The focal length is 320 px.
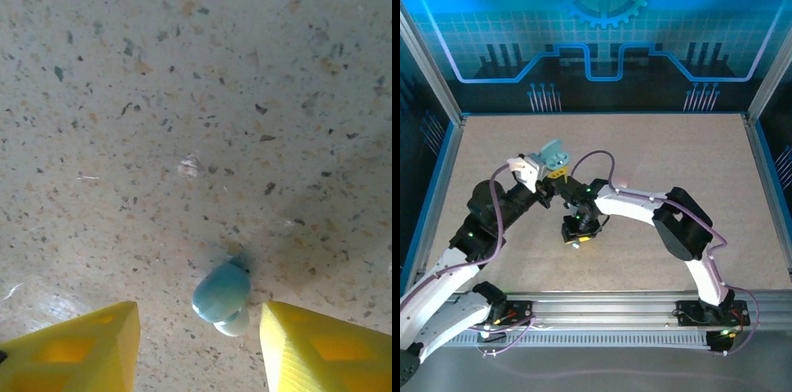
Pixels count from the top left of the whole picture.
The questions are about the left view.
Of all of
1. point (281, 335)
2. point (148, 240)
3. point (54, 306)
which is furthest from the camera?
point (54, 306)

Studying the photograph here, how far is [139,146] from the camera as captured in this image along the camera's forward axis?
99mm

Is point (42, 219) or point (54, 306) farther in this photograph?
point (54, 306)

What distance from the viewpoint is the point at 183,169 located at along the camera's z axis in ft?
0.318

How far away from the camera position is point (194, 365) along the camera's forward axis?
139 mm

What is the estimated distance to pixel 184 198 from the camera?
0.102 m

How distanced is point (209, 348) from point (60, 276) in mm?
75

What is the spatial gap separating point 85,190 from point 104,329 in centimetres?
5.9

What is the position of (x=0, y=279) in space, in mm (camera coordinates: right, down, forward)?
(-105, 45, 171)

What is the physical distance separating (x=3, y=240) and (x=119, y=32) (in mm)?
118

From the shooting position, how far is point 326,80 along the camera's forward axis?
72 mm

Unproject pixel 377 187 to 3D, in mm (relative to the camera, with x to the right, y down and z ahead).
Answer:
(44, -2, 78)

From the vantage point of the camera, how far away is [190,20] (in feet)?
0.255

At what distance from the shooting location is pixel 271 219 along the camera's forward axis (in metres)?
0.093

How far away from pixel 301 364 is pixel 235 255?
1.81 inches

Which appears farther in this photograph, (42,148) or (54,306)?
(54,306)

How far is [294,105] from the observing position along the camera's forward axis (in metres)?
0.077

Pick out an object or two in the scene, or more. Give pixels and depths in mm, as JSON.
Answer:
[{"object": "light-blue rounded plastic earbud", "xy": [222, 297], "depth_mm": 98}, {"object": "speckled beige bench", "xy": [178, 122], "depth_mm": 91}]
